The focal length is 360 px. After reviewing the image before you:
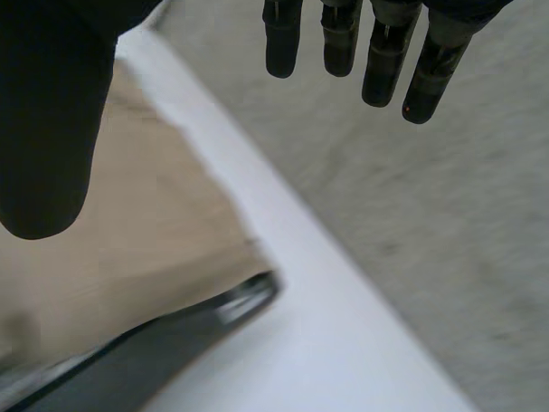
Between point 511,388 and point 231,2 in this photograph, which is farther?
point 231,2

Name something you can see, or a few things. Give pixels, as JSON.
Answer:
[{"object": "shorts", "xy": [118, 223]}]

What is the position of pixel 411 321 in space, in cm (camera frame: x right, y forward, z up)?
(22.8, 59.8, -19.3)

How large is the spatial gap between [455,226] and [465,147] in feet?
0.409

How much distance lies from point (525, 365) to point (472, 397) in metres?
0.093

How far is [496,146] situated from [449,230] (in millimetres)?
144

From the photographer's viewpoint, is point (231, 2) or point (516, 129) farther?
point (231, 2)

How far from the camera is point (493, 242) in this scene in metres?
0.536

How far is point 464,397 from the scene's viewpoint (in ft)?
1.836

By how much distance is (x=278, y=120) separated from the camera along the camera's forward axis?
72.1cm

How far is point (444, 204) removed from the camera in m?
0.569

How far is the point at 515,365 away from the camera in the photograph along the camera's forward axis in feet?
1.726

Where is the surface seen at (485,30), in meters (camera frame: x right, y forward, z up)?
(0.318, 0.535, 0.265)

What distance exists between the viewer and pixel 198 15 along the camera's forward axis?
0.826m

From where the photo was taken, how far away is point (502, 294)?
532mm

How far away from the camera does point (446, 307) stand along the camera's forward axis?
571 millimetres

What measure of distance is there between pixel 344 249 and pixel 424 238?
0.458 ft
